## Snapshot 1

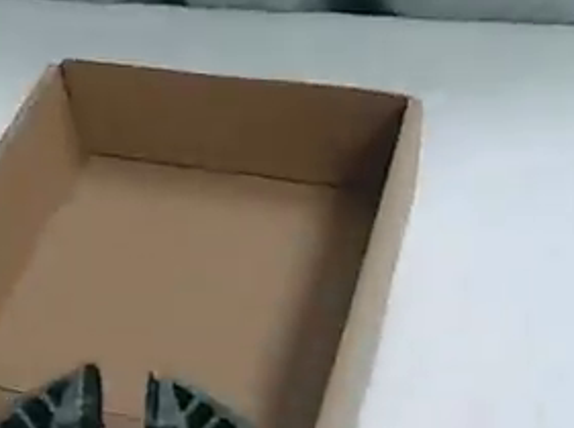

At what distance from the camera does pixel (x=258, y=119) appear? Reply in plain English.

It's about 39.7 cm away.

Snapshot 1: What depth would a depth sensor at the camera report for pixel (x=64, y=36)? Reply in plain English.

Roughly 50.2 cm.

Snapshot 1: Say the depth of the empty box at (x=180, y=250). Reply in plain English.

About 39.3 cm from the camera.

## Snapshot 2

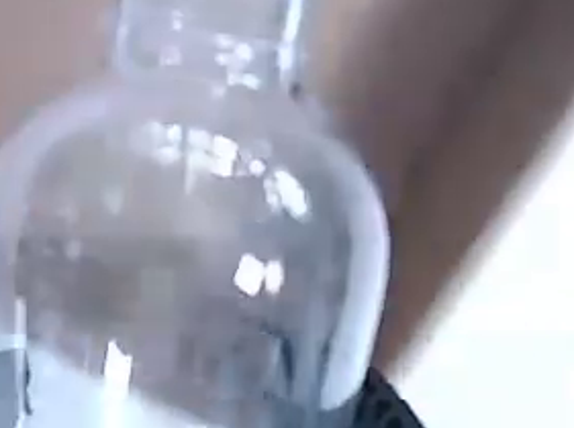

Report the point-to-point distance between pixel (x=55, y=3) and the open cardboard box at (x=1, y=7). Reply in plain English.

1.3 cm

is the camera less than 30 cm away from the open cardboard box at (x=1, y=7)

yes

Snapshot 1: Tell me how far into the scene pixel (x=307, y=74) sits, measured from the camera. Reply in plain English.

It's roughly 47.0 cm from the lens.

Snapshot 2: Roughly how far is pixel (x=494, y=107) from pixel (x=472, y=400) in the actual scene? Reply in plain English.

The distance is about 7.5 cm.

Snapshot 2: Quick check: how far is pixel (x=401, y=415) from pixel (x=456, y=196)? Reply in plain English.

They're about 8.4 cm apart.

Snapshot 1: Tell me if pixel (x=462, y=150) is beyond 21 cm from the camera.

yes

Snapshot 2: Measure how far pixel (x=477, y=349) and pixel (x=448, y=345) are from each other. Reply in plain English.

About 0.7 cm, straight-line.

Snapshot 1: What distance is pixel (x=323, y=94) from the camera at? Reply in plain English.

Pixel (x=323, y=94) sits about 38.0 cm away.

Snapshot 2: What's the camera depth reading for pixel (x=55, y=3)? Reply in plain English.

The camera is 21.0 cm from pixel (x=55, y=3).

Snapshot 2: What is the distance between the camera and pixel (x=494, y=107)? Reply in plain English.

It's roughly 21.2 cm from the lens.

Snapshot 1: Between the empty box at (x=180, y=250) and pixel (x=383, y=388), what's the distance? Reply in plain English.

I'd say 10.8 cm.

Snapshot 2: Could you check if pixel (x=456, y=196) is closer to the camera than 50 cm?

yes

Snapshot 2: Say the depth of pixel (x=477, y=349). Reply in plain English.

It's 23.8 cm away.

